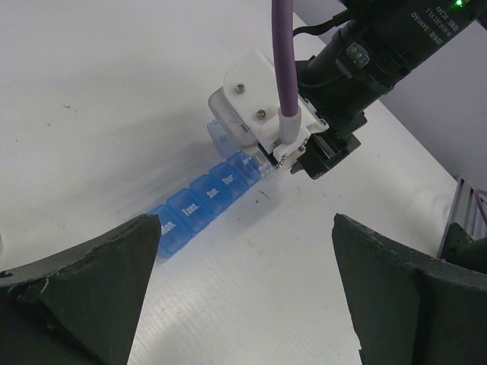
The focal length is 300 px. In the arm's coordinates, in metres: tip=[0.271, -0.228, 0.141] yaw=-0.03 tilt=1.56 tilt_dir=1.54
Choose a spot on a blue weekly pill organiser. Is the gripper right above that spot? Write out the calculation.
Blue weekly pill organiser: pixel (199, 207)
Going straight down, the gripper lands at: (172, 295)
Offset right in the image ≈ 0.005 m
Offset up in the image ≈ 0.070 m
Image right, in the arm's axes = (cos(yaw), sin(yaw)) = (cos(-0.03), sin(-0.03)) = (1.000, -0.030)
Image up, in the arm's axes = (-sin(yaw), cos(yaw)) = (0.030, 1.000)
Move = offset right × image right + offset up × image up = 0.005 × (1.000, -0.030) + 0.070 × (0.030, 1.000) = (0.007, 0.070) m
Target = tip + move = (0.271, -0.228) + (0.007, 0.070) = (0.278, -0.158) m
Length of the move = √(0.007² + 0.070²) = 0.070 m
Lined up (within 0.02 m)? 0.070 ≥ 0.02, so no
